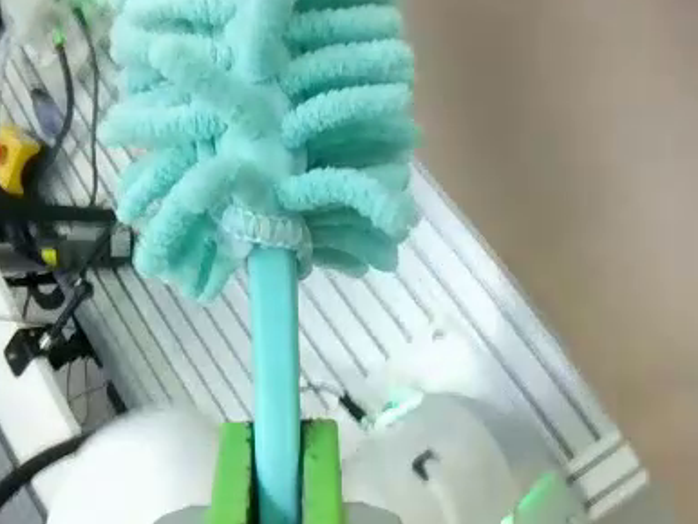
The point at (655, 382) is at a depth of 0.393 meters.
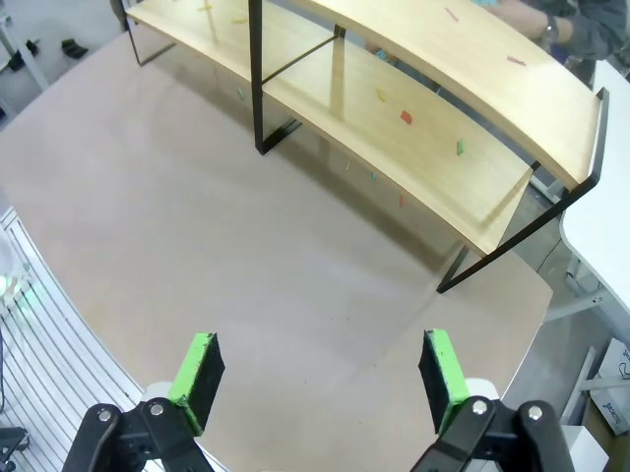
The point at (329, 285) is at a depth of 0.488 meters.
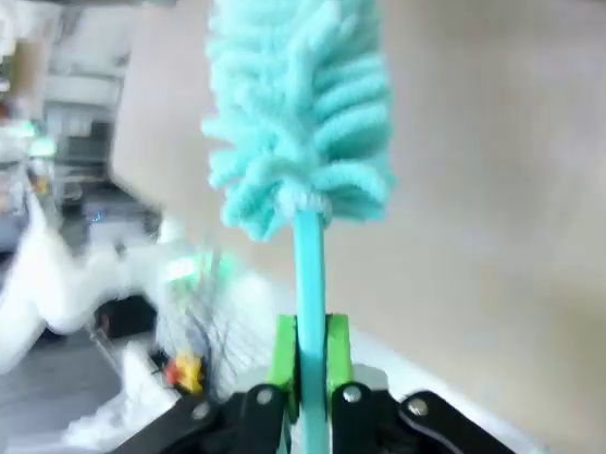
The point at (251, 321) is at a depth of 0.812 meters.
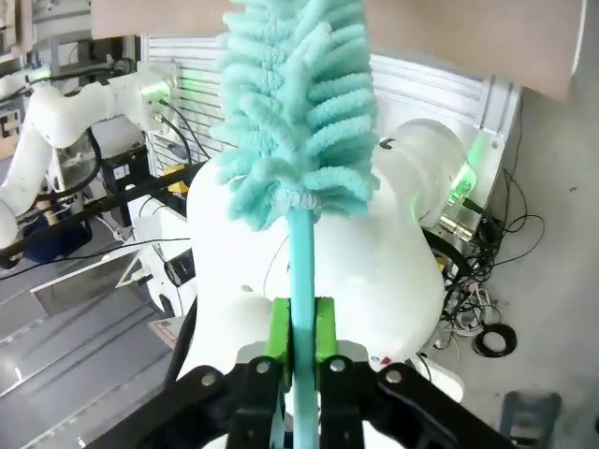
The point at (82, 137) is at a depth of 2.155 meters.
